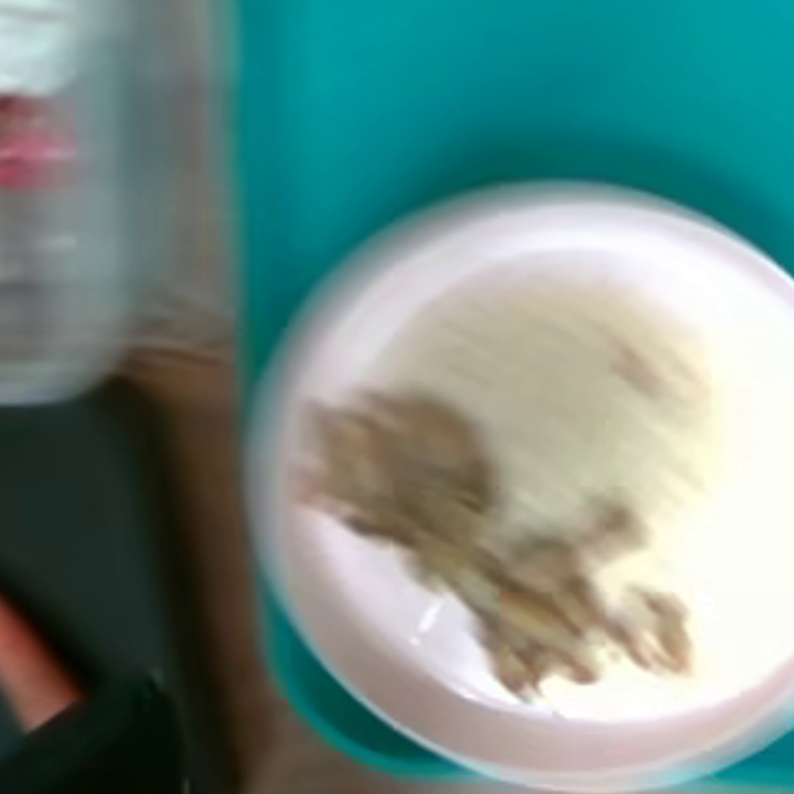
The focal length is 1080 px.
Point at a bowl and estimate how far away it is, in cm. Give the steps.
Position in the image: (524, 279)
Edges: (364, 700), (790, 274)
Span in the image = √((790 - 364)² + (700 - 274)²) = 602 px
Physical span ≈ 18.7 cm
Depth = focal length · physical span / span in the image = 1080 · 18.7 / 602 = 33.5 cm
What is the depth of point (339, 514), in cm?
34.0
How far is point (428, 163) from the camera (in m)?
0.32
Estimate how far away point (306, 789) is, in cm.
37.4
